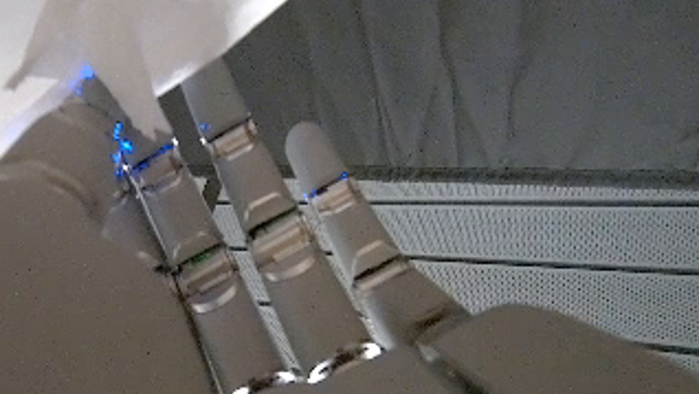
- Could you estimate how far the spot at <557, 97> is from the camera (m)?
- About 0.737 m
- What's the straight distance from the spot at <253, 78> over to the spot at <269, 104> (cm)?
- About 5.0 cm
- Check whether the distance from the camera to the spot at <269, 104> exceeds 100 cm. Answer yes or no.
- No
